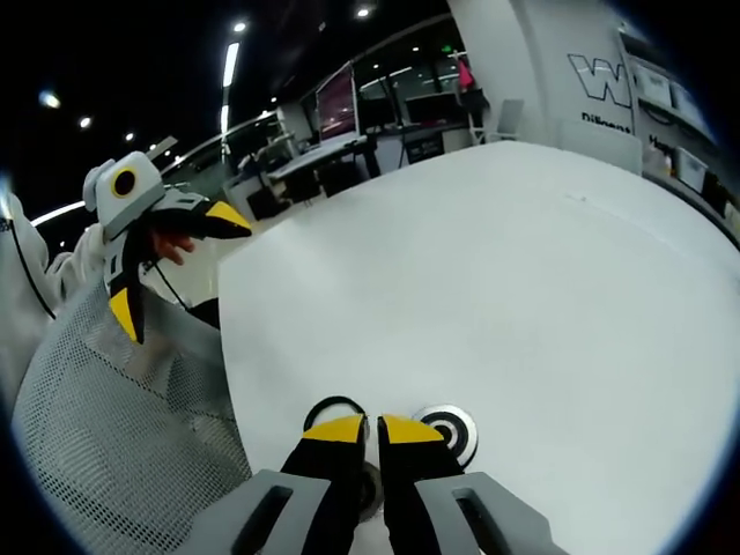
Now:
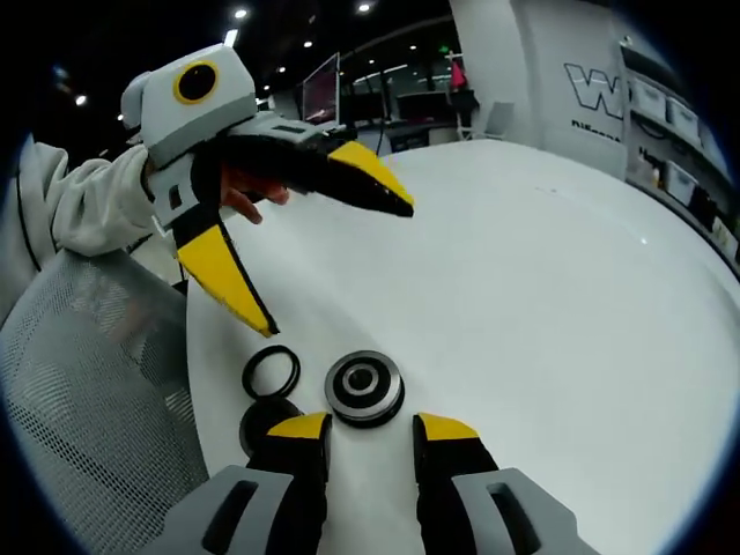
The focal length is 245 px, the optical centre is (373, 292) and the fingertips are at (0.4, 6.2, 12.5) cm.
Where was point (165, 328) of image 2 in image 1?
[188, 354]
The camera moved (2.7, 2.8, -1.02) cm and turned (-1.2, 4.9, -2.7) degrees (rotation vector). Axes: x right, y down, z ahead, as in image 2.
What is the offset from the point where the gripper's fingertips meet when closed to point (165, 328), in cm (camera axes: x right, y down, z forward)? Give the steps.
In image 1: (188, 354)
Lens distortion: too large to triangulate
Depth ≈ 20.2 cm
Right of the camera ≈ -23.5 cm
Down from the camera ≈ 4.1 cm
Offset = (right, down, depth) - fingertips = (-23.5, 4.1, 20.2) - (0.4, 6.2, 12.5) = (-23.9, -2.1, 7.7) cm
Between the fingers? no
